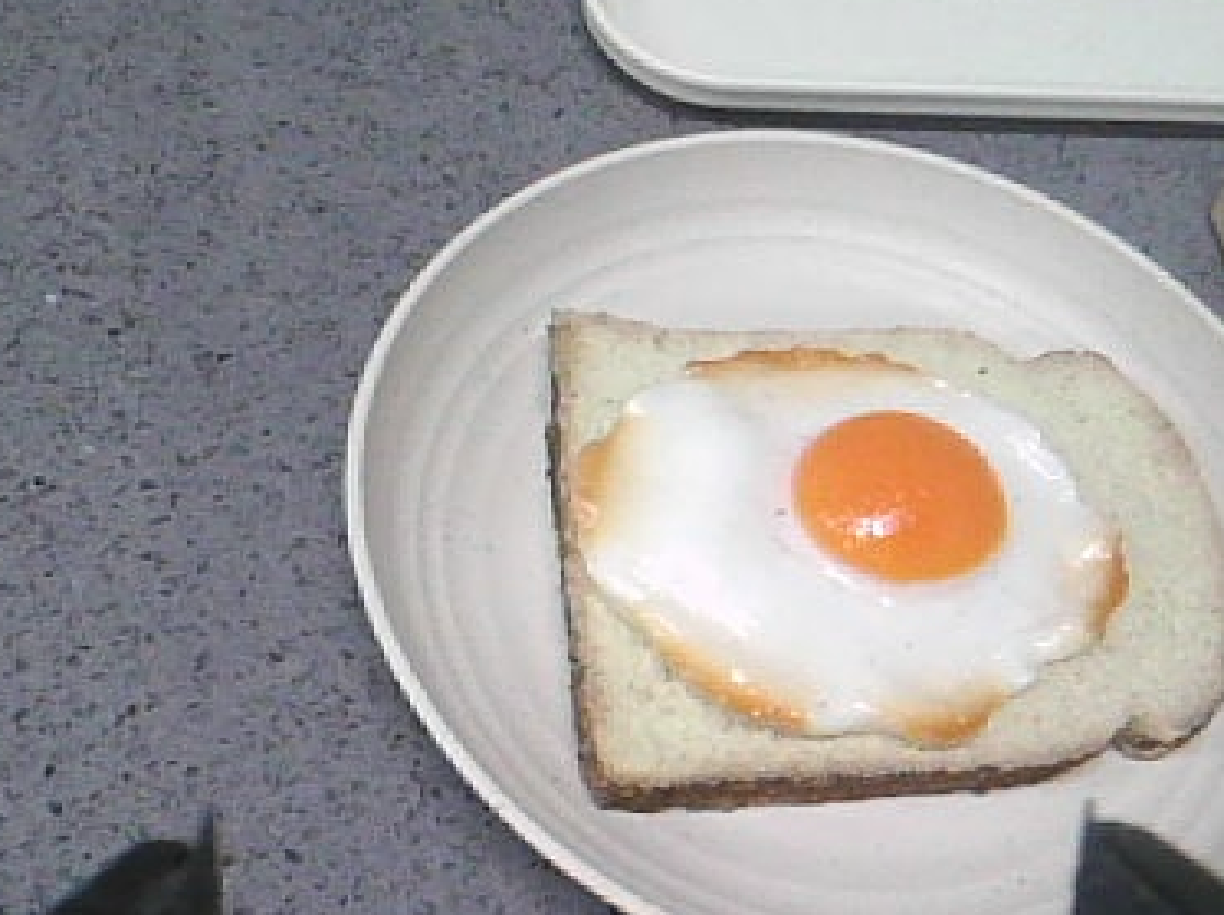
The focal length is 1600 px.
Photographed from the same distance, which would take up fewer pixels in the image, the fried egg at (854, 549) or the plate at (900, 896)?
the fried egg
Poking the fried egg at (854, 549) so it moves toward the image's vertical centre line: left or right side?
right
If the photo were rotated 360 degrees, which side would the fried egg at (854, 549) end up on, left or right?
right
